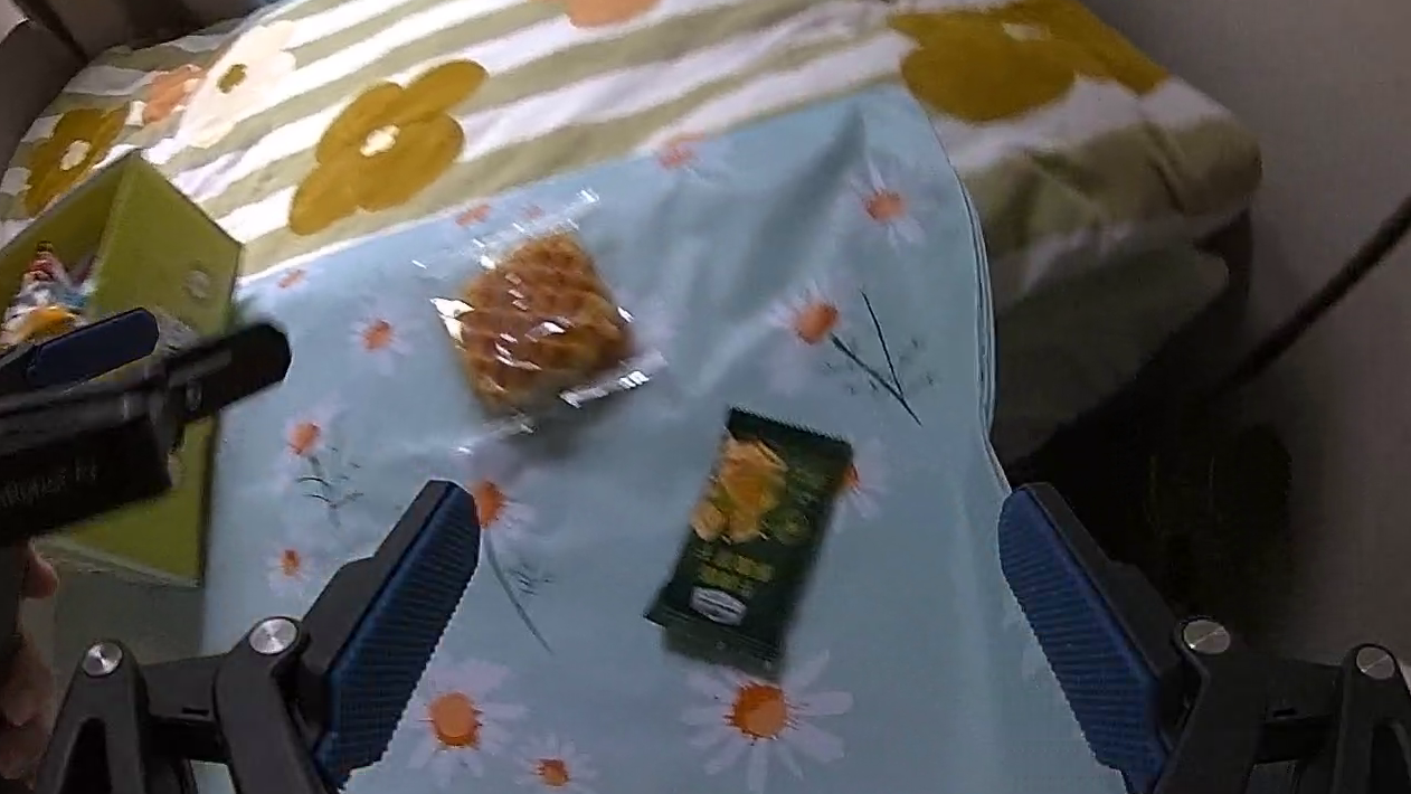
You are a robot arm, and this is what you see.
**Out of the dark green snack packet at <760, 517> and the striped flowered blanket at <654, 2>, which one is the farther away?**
striped flowered blanket

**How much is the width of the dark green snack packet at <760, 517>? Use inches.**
2.1

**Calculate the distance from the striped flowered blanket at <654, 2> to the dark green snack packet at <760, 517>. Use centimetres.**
72.9

